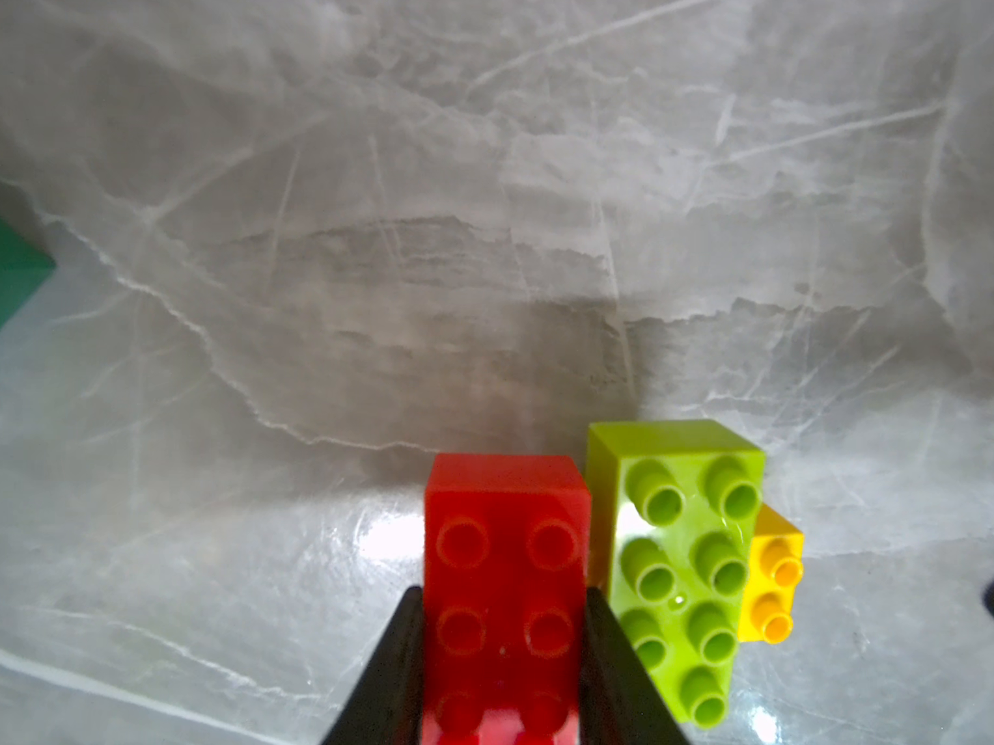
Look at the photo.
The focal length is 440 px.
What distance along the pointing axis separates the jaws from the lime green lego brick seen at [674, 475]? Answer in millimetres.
13 mm
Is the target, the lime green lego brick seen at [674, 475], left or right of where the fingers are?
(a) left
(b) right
(b) right
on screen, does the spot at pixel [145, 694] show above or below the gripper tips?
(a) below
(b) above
(a) below
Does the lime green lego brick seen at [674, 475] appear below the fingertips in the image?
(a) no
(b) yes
(a) no
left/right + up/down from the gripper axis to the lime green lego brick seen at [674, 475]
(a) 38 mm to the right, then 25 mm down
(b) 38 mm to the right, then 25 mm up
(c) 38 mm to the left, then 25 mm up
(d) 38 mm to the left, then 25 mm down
(b) 38 mm to the right, then 25 mm up
